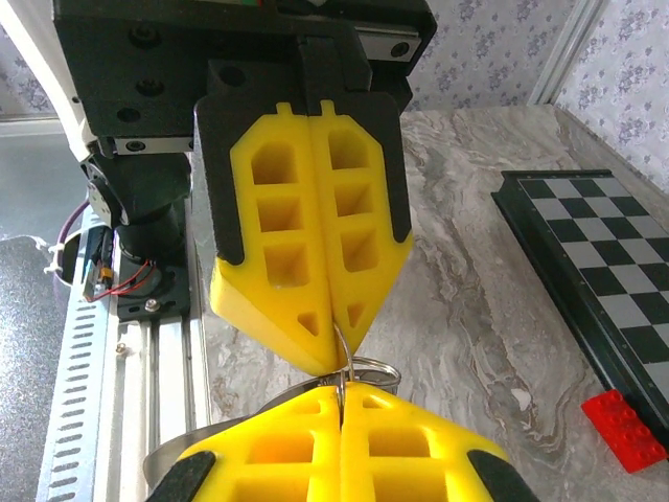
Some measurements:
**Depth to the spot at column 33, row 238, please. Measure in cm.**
46.6 cm.

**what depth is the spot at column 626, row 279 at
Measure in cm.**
46.0 cm.

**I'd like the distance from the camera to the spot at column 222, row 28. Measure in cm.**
9.4 cm.

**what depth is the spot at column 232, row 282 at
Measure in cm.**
8.9 cm.

